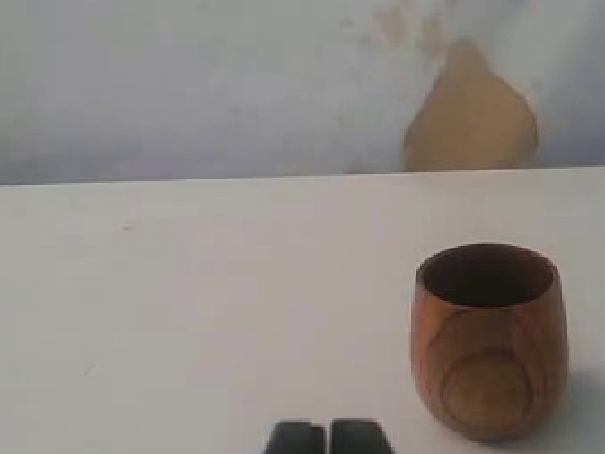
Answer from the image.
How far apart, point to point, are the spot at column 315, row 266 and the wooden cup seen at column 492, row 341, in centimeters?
About 23.4 cm.
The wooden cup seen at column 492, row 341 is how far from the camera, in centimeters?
Close to 38.7 cm.
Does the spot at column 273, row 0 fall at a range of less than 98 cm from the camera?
Yes.
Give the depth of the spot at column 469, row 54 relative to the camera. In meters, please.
Estimated at 0.731 m.
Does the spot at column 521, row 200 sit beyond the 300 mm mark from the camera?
Yes.
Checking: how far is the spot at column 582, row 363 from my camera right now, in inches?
It's 18.6 in away.
